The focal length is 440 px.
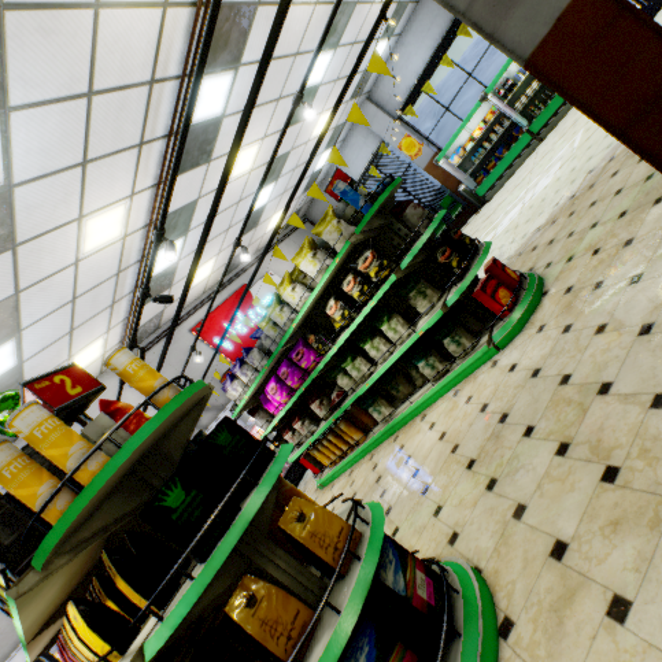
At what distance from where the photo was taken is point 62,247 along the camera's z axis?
19.5 feet

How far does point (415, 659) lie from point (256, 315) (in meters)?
11.5

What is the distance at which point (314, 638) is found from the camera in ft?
6.77

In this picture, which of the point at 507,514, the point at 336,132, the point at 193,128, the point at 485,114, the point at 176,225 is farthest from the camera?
the point at 336,132

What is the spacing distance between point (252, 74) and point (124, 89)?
269 centimetres

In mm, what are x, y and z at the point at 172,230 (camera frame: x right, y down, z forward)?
(-2980, -1914, 8310)

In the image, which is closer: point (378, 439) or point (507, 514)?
point (507, 514)

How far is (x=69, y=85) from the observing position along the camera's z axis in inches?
168

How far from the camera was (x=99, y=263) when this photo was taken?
6.99 metres

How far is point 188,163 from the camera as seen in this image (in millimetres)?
7145

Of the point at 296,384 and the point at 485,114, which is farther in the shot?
the point at 485,114

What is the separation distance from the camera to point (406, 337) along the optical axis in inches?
196

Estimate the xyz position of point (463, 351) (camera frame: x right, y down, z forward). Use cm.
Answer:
(142, 21, 463)

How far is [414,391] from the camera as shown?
5725 mm

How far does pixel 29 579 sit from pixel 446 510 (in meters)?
2.56

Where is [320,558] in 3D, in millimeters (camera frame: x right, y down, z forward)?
(-46, 1087, 2200)

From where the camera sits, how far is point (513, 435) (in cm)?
317

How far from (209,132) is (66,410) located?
6.06m

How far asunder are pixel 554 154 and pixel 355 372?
22.2 ft

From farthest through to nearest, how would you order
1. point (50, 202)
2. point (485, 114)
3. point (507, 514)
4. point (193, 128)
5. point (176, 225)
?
point (485, 114) > point (176, 225) > point (193, 128) > point (50, 202) > point (507, 514)

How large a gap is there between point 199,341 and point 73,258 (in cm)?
565

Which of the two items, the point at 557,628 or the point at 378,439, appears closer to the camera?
the point at 557,628

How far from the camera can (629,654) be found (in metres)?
1.57
